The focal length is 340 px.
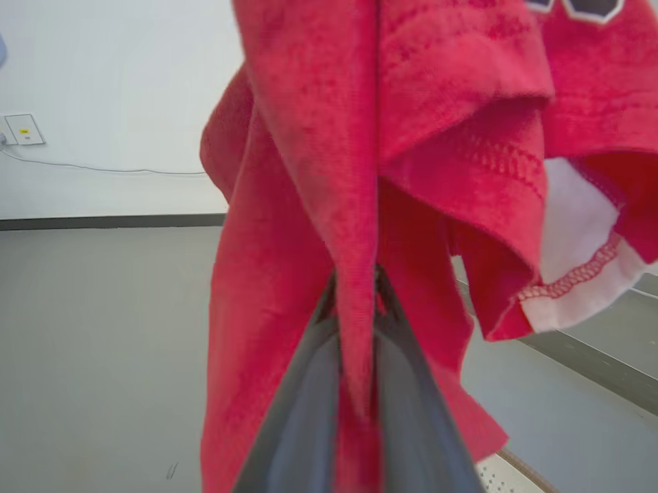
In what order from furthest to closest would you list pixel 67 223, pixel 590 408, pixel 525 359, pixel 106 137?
pixel 67 223 > pixel 106 137 > pixel 525 359 > pixel 590 408

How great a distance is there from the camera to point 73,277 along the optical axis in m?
0.869

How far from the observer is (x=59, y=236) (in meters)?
1.040

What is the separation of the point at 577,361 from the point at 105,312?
3.212 ft

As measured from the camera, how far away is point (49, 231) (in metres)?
1.061

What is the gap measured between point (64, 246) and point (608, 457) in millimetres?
1341

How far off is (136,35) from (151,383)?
807 mm

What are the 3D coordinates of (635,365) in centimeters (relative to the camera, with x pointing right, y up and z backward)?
(52.2, -20.4, -52.6)

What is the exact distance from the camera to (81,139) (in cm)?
94.4

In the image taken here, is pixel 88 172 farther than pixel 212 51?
Yes

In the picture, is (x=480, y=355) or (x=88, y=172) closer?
(x=480, y=355)

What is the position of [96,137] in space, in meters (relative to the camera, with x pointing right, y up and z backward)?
(-0.641, 0.302, -0.947)

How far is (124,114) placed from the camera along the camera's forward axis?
92.3cm

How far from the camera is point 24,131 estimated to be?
2.809 feet

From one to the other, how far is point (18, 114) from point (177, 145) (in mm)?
364

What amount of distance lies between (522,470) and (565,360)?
34.1 cm

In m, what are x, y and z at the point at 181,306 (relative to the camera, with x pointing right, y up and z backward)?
(-0.338, -0.138, -0.791)

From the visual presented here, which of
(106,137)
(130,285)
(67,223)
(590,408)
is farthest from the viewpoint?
(67,223)

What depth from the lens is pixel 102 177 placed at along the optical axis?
1012 millimetres

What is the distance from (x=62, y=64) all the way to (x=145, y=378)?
2.563 feet

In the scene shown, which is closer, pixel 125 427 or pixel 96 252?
pixel 125 427

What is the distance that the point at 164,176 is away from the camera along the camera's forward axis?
103.9 centimetres

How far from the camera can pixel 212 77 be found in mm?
898
